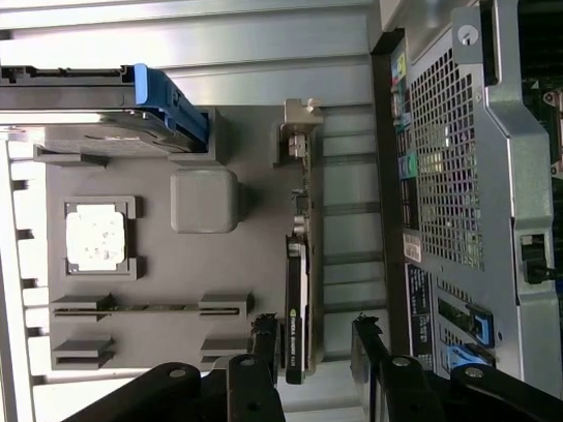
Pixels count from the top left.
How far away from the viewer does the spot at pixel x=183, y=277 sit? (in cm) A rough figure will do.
Approximately 32 cm.
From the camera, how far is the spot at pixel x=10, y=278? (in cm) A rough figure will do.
The camera is 33 cm from the spot at pixel x=10, y=278.
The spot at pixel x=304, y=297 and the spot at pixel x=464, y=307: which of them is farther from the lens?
Probably the spot at pixel x=304, y=297.
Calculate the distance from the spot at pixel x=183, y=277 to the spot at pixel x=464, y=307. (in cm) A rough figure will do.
That's roughly 21 cm.
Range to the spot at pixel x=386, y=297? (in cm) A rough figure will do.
31 cm.
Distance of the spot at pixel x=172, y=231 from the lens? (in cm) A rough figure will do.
32 cm.
